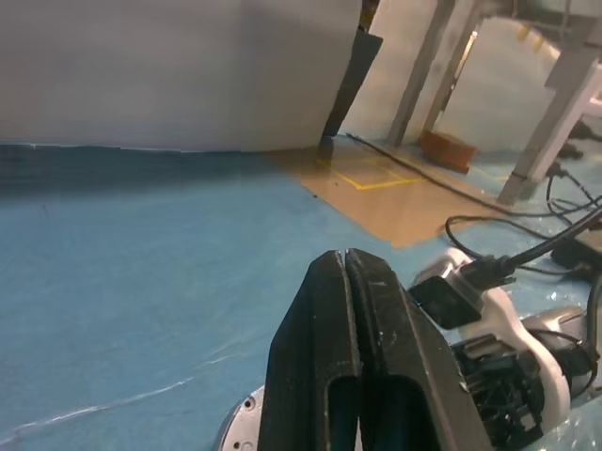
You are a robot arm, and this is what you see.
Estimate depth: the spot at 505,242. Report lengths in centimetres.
I'd estimate 58.7cm.
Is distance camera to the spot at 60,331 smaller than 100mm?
no
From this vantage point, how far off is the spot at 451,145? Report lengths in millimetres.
Around 941mm.
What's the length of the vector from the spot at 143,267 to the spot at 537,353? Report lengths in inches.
Straight line: 12.1in.
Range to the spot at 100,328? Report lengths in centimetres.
It's 25.9cm away.
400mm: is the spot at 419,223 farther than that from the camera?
yes
